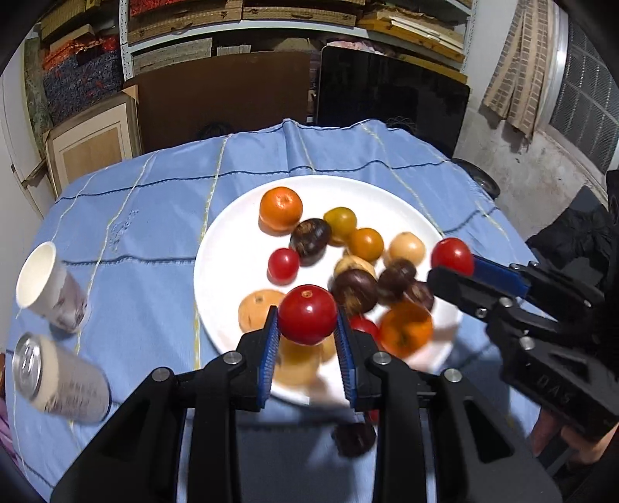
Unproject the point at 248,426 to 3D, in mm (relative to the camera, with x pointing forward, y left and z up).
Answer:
(143, 44, -131)

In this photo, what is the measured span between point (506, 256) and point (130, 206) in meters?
0.578

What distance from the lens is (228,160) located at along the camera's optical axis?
1.192 feet

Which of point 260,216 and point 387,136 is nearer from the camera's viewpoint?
point 260,216

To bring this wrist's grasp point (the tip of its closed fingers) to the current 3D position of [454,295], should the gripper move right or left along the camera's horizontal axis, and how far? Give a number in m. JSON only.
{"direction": "right", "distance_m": 0.077}

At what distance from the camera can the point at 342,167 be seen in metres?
0.371

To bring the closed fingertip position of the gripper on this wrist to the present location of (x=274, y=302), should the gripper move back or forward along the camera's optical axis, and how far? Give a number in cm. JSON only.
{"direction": "forward", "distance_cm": 3.8}

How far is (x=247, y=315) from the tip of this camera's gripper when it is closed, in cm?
5.5

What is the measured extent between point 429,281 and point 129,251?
1.004 feet

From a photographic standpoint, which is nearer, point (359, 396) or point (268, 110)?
point (359, 396)

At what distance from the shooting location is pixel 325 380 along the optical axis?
0.165 metres

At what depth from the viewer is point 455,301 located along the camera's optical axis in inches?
4.06

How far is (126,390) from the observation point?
0.141 m

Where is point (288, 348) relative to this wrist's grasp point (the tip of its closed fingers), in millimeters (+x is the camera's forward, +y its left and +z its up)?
(11, 11, -24)

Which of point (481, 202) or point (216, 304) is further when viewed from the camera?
point (481, 202)

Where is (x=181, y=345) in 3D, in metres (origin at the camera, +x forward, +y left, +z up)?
(0.178, 0.109, -0.080)

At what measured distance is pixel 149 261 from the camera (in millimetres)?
229

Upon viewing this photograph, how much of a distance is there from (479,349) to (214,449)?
0.263 metres

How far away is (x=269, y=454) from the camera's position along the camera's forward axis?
0.131 m

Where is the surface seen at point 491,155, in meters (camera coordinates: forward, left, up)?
(1.069, -1.180, 0.633)

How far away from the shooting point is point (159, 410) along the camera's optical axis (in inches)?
1.87

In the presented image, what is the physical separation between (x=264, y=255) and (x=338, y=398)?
15.5 cm

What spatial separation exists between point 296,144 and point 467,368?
417mm

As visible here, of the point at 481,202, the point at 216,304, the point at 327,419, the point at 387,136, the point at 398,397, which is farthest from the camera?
the point at 387,136

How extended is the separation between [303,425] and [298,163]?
1.137 ft

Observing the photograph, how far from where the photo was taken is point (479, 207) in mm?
334

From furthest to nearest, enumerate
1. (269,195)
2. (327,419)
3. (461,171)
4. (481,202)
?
1. (461,171)
2. (481,202)
3. (269,195)
4. (327,419)
